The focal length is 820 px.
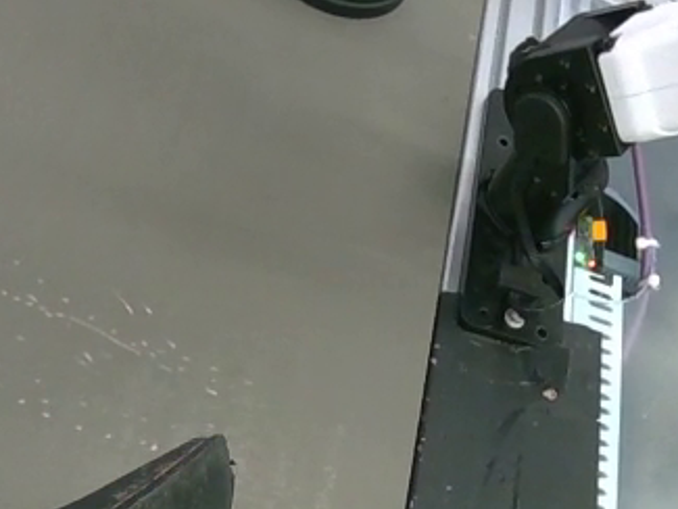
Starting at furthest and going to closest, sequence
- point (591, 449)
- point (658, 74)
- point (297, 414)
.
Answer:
point (591, 449), point (297, 414), point (658, 74)

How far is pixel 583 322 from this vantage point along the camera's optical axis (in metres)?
0.525

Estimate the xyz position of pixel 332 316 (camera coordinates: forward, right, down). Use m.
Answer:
(0.479, -0.003, 0.036)

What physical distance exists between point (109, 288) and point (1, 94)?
13.1 cm

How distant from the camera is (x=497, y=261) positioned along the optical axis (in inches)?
20.42

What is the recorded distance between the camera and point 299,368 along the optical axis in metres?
0.456

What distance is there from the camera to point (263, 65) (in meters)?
0.558

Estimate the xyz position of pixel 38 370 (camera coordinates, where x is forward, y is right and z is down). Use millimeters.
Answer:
(419, -146, 58)

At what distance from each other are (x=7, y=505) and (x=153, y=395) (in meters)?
0.083

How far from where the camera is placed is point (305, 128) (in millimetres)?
543

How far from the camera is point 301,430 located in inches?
17.24

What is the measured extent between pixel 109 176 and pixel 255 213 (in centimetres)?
8.2

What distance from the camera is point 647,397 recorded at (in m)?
0.508

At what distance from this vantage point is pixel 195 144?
512 mm

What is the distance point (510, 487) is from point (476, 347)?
0.290 feet

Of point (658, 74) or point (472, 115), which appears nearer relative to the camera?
point (658, 74)

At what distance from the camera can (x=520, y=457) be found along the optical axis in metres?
0.459

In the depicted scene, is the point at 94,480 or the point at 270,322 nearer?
the point at 94,480

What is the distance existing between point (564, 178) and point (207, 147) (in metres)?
0.213

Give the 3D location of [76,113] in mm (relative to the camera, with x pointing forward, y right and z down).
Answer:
(500, -147, -78)

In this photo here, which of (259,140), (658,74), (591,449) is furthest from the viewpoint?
(259,140)

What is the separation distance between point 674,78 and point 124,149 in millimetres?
305

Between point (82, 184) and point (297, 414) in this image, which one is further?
point (82, 184)
